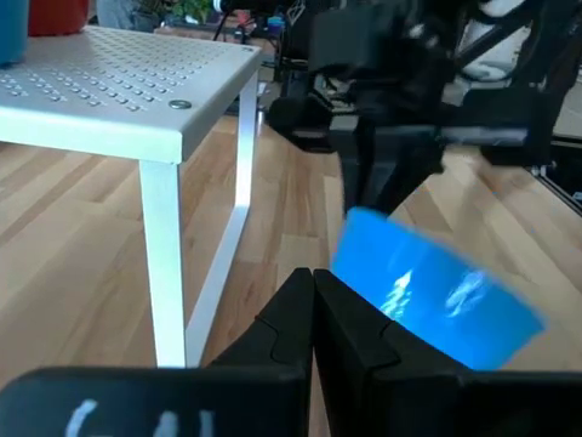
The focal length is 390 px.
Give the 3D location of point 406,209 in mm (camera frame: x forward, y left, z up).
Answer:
(456, -133, 10)

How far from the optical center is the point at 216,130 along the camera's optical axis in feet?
1.953

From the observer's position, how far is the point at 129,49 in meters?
0.274

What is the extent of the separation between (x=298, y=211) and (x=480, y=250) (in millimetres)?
189

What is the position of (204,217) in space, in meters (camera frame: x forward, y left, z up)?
(0.386, 0.086, 0.001)

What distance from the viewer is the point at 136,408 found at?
3.4cm

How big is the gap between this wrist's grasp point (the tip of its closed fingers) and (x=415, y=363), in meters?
0.051

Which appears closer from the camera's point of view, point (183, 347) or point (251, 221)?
point (183, 347)

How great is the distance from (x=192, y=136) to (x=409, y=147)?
0.154m

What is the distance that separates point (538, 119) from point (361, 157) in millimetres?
103

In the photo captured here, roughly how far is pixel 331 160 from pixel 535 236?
0.872ft

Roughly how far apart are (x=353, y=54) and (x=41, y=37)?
221mm

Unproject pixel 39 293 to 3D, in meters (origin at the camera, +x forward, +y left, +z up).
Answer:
(0.273, 0.180, -0.053)

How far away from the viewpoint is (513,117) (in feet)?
0.694

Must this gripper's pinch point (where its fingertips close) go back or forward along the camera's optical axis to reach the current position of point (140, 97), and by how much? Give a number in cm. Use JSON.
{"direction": "forward", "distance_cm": 6.4}

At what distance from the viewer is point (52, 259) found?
1.004 feet

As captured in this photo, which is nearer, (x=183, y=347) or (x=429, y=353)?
(x=429, y=353)

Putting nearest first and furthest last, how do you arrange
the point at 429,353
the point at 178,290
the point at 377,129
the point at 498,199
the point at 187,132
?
the point at 429,353, the point at 187,132, the point at 178,290, the point at 377,129, the point at 498,199

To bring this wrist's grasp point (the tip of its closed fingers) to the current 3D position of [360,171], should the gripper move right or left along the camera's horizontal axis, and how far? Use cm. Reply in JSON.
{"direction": "right", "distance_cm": 4.0}

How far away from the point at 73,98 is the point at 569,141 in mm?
781

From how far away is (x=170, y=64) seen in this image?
24.3cm

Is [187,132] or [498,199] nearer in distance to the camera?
[187,132]

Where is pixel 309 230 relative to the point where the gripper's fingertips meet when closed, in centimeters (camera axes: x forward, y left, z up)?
(28.2, -1.1, 0.9)

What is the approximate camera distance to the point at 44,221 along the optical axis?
348mm

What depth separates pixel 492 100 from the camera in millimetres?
221

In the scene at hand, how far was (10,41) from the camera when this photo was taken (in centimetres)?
18.2

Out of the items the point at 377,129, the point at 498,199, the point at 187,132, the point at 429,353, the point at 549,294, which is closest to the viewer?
the point at 429,353
